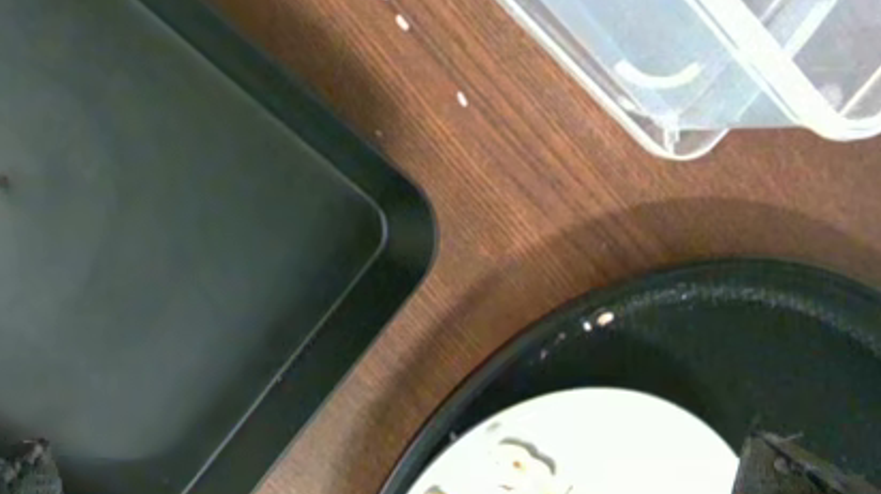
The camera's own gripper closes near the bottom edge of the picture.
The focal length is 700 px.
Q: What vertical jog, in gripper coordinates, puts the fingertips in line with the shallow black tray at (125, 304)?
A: 6.7 cm down
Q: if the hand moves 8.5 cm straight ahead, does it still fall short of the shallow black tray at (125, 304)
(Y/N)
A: Y
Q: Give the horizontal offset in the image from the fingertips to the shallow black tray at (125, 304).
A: 10.4 cm to the left
